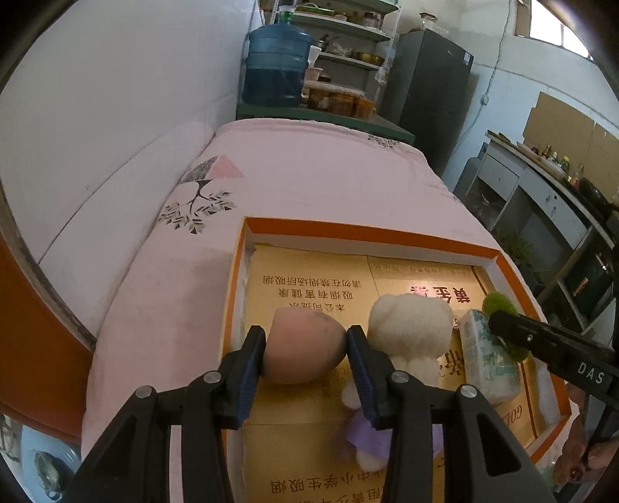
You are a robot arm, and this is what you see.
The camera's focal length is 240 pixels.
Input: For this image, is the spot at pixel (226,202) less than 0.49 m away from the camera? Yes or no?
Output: yes
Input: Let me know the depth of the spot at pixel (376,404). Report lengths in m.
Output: about 0.066 m
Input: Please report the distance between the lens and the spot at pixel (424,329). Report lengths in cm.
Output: about 11.2 cm
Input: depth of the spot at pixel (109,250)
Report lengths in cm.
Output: about 15.0 cm
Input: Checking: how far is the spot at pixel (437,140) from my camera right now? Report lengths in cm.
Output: about 174.9 cm
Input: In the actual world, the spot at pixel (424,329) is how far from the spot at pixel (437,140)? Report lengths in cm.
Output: about 237.0 cm
